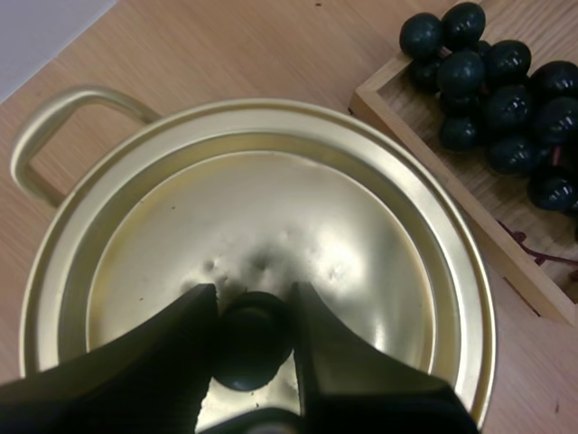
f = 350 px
Q1. Next, the distance between the tray at 433,154 and the black knob at 254,344.
A. 25 cm B. 13 cm
A1. B

Q2. The black knob at 254,344 or pixel 104,151: which one is farther away from the camera?
A. the black knob at 254,344 B. pixel 104,151
A2. B

Q3. Is pixel 147,17 farther from the camera than the tray at 433,154?
A. Yes B. No
A3. A

Q4. Along the viewing direction, how far away is pixel 411,133?
A. 18 cm B. 38 cm
A4. A

Q5. What distance separates pixel 497,407 from the camera?
A. 34 cm B. 19 cm
A5. B

Q6. depth from camera for pixel 23,287
A. 13 cm B. 50 cm C. 21 cm D. 32 cm
A6. C

